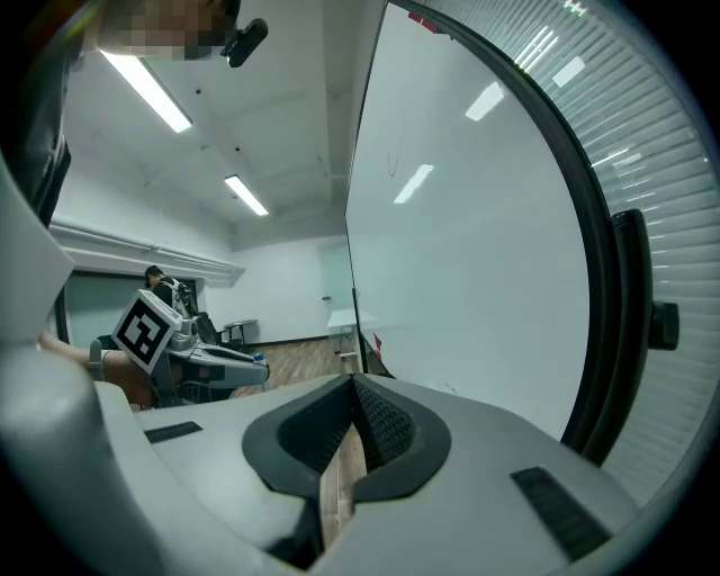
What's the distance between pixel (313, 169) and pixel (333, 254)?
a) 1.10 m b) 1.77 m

b)

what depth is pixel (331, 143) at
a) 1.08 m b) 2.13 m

b)

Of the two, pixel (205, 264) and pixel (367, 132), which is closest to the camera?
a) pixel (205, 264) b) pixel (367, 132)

b)

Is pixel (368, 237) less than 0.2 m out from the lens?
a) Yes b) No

b)

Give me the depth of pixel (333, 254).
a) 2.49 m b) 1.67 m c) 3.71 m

c)

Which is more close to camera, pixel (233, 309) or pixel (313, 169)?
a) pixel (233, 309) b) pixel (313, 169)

b)

